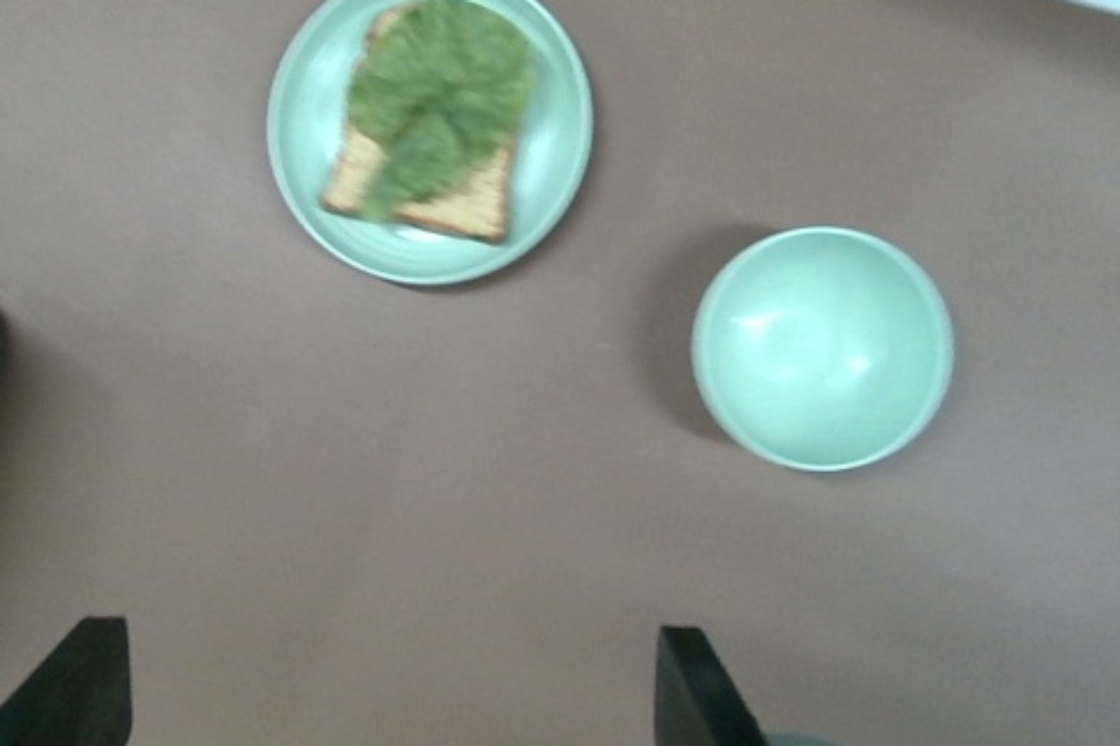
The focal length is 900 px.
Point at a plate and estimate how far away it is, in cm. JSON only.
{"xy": [308, 100], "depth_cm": 57.2}
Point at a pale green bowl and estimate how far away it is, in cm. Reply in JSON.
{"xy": [820, 349], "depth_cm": 53.5}
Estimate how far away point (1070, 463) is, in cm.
52.7
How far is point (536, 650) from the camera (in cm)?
56.1
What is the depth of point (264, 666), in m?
0.581
